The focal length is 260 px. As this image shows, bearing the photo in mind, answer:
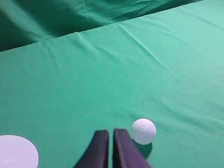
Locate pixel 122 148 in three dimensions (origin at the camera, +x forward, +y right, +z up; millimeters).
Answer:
(97, 4, -24)

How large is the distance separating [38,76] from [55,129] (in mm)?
189

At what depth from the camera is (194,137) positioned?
0.423m

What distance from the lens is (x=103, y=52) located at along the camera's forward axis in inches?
26.72

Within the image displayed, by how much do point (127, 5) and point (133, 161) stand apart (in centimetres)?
80.4

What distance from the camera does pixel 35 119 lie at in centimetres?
49.1

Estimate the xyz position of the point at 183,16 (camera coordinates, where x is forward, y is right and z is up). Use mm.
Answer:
(812, 221, 209)

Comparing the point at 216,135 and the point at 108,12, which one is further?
the point at 108,12

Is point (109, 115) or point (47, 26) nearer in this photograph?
point (109, 115)

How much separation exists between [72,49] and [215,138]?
1.436 ft

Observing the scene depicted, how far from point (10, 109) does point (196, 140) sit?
1.164ft

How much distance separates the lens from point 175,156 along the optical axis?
15.68 inches

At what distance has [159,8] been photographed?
0.887 metres

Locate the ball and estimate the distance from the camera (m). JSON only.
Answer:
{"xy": [144, 131], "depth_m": 0.398}

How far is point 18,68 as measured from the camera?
0.650m

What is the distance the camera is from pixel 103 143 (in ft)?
0.332

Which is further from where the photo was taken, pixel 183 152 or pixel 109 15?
pixel 109 15

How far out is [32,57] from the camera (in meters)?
0.689
